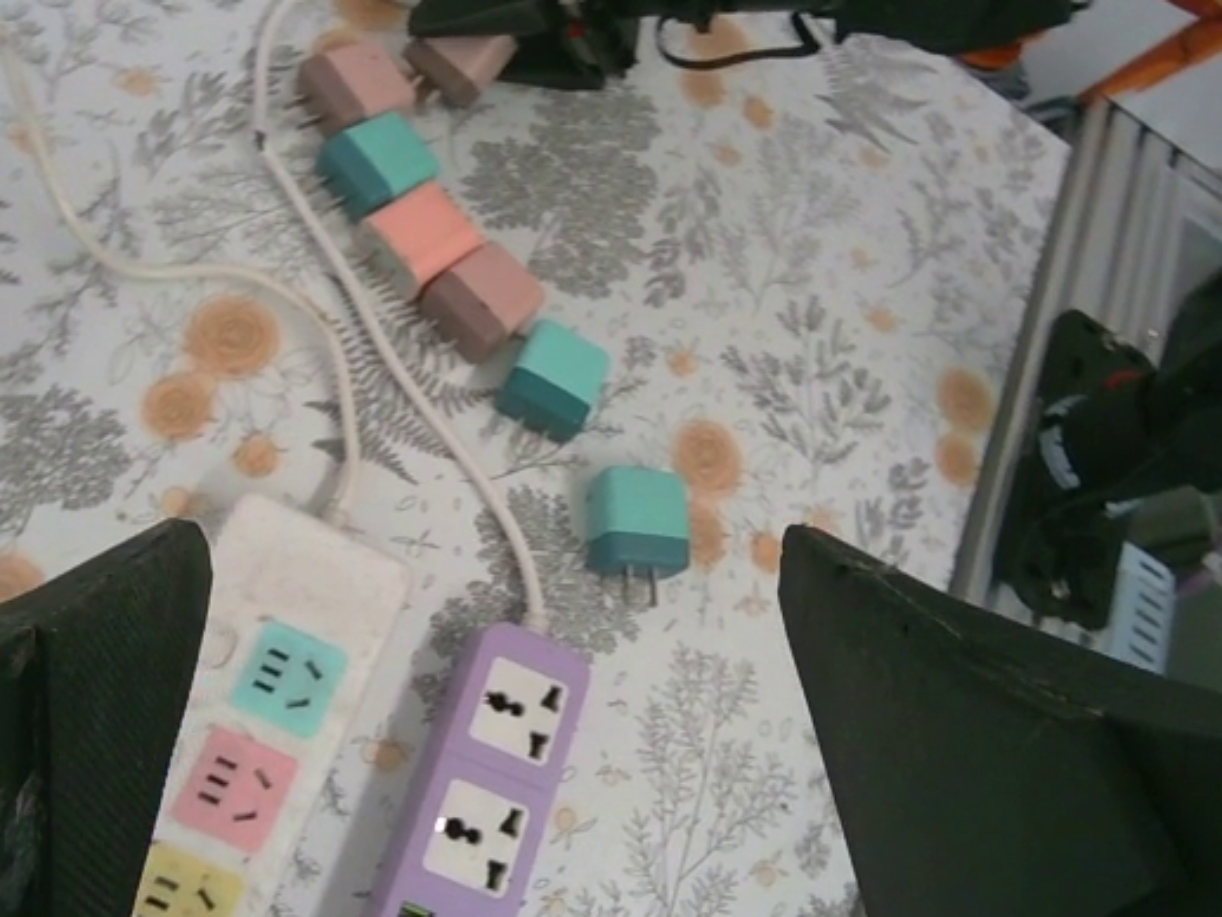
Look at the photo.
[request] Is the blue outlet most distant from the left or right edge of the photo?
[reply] Right.
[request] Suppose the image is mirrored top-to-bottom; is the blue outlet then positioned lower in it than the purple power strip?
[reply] Yes.
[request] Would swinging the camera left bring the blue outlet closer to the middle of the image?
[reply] Yes.
